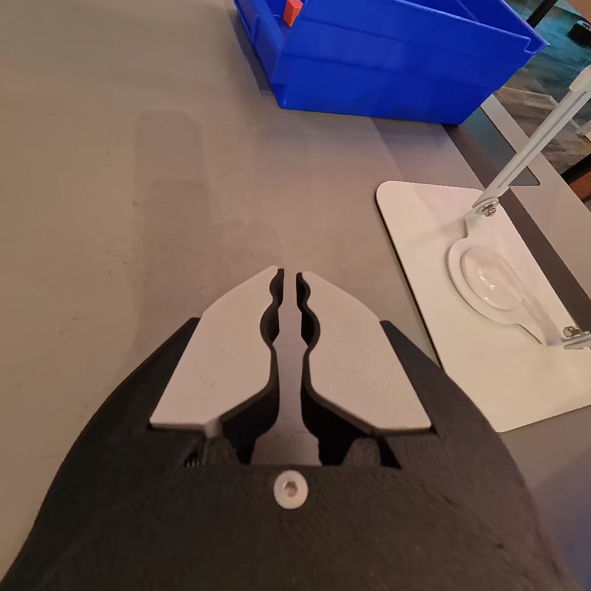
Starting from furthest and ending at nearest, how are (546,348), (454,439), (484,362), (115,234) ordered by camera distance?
(546,348)
(484,362)
(115,234)
(454,439)

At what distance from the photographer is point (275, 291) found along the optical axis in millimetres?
114

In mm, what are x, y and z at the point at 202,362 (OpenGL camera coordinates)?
(-26, -19, -80)

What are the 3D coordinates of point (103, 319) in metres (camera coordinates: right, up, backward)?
(-0.105, -0.013, -0.155)

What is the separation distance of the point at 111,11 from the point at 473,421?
1.402 ft

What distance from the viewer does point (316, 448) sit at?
161 mm

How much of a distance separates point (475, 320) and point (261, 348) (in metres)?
0.218

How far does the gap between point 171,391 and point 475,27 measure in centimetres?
37.7

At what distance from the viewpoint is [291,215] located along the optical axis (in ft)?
0.754

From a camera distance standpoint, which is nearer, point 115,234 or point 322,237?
point 115,234

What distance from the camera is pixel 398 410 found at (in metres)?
0.069

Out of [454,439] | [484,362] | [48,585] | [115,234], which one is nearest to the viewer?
[48,585]

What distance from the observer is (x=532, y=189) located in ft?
1.229

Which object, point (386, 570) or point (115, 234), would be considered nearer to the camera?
point (386, 570)

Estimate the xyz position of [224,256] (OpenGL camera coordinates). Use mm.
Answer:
(-49, 27, -195)

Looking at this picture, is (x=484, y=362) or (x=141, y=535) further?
(x=484, y=362)

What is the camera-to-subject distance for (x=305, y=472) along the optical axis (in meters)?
0.054

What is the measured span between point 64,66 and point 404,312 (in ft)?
1.091

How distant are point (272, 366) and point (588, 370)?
31.3cm

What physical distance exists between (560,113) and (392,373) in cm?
23.0

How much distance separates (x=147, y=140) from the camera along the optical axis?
0.710ft

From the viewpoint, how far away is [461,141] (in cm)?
37.3

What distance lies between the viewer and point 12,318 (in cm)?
14.2
